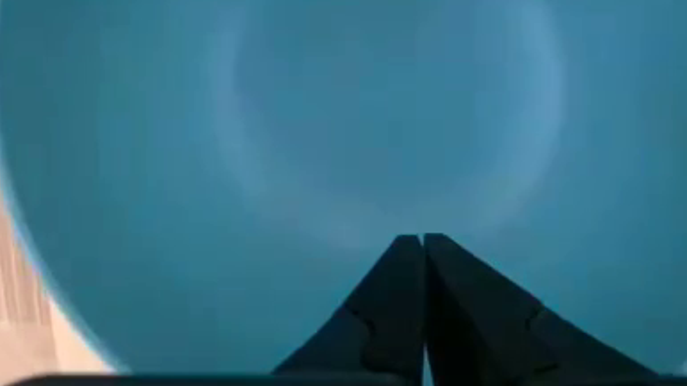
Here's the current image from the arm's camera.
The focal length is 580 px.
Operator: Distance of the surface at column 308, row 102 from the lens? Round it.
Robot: Estimated at 18 cm.
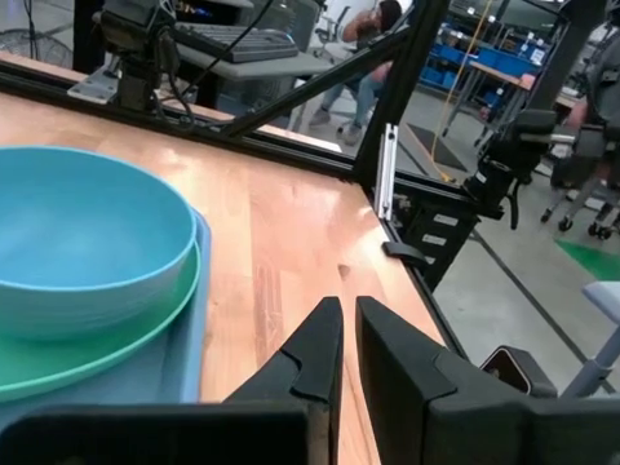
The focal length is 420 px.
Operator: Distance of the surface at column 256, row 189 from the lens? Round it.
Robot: Estimated at 57 cm.
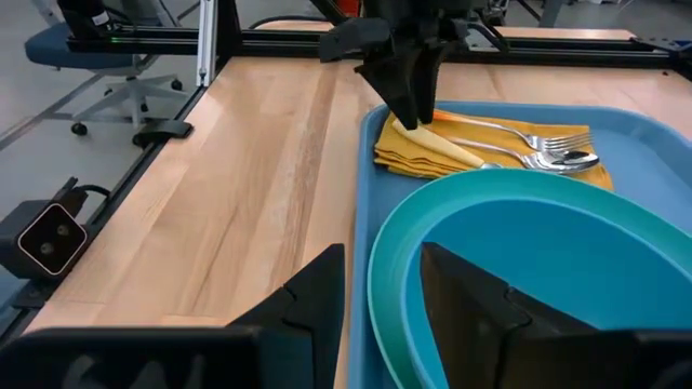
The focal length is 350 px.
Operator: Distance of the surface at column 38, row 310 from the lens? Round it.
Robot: Estimated at 25 cm.
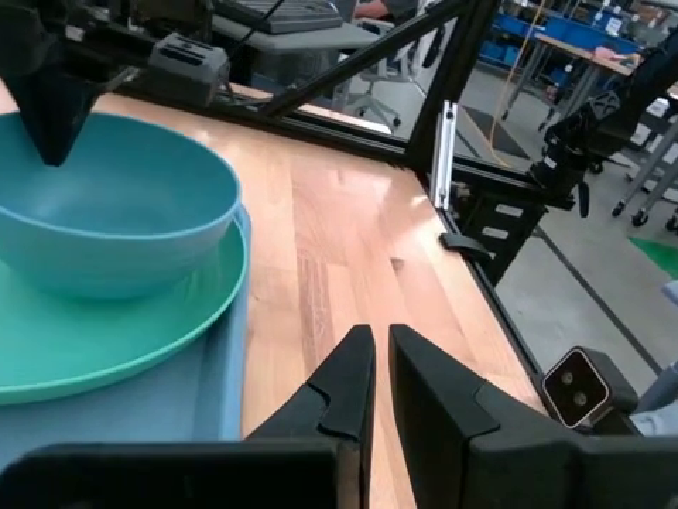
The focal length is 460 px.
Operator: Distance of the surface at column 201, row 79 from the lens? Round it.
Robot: Estimated at 24 cm.
